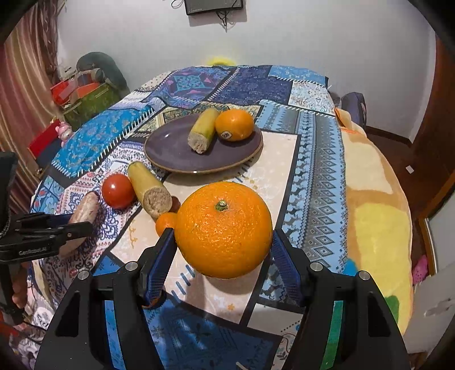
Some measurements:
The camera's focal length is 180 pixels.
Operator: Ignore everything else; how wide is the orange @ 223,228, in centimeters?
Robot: Close to 6.0 cm.
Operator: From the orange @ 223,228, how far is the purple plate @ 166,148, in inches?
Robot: Estimated: 8.8 in.
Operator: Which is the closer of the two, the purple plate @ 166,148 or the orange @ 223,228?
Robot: Closer: the orange
